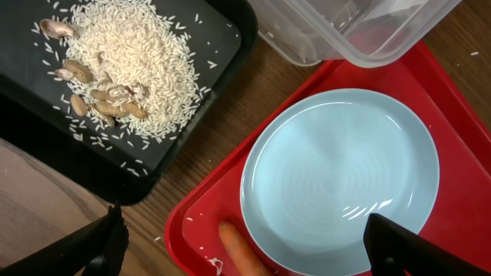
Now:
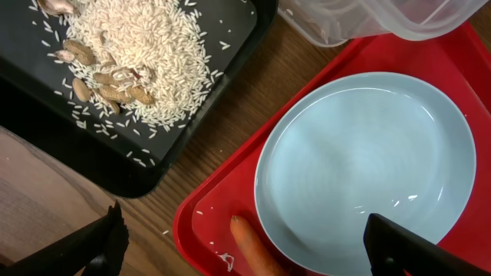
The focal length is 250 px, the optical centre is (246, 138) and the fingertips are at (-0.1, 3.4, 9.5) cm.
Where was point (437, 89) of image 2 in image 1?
[402, 104]
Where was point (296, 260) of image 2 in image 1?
[281, 263]
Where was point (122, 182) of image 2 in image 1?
[116, 191]
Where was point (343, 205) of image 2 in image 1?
[326, 210]
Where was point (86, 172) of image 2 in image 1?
[83, 181]
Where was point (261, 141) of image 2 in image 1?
[247, 151]
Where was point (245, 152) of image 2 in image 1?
[232, 162]
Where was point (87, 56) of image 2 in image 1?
[85, 74]
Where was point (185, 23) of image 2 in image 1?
[176, 44]
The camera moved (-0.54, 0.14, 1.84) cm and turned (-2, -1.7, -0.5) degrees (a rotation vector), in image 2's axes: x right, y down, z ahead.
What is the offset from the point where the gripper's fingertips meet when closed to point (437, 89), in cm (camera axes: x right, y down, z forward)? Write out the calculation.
Match in image 1: (402, 104)
Lens distortion: small
Corrected for the turn = (402, 104) rotated by (2, 1.7, 0.5) degrees = (414, 96)
Parallax in x = 414 - 437 = -23 px
Pixels from centre = 414 - 246 = 168 px
Depth = (focal length * move right - pixels from centre * move ahead) / parallax = (250 * (-0.54) - 168 * 1.84) / (-23) = (-135 - 309.12) / (-23) = -444.12 / (-23) = 19.3 cm
Right of the camera ≈ 15.0 cm
Down from the camera ≈ -3.9 cm
Offset = (right, down, depth) - fingertips = (15.0, -3.9, 19.3) - (-0.1, 3.4, 9.5) = (15.1, -7.3, 9.8) cm
Is that point where the fingertips would close? no
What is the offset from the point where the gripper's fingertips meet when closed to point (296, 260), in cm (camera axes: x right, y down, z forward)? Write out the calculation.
Match in image 1: (281, 263)
Lens distortion: small, but there's too little parallax to triangulate reliably
Depth ≈ 22.8 cm
Right of the camera = (x - centre x) * depth / focal length = (296 - 246) * 22.8 / 250 = 4.6 cm
Down from the camera = (y - centre y) * depth / focal length = (260 - 138) * 22.8 / 250 = 11.1 cm
Offset = (right, down, depth) - fingertips = (4.6, 11.1, 22.8) - (-0.1, 3.4, 9.5) = (4.7, 7.7, 13.3) cm
Is that point where the fingertips would close? no
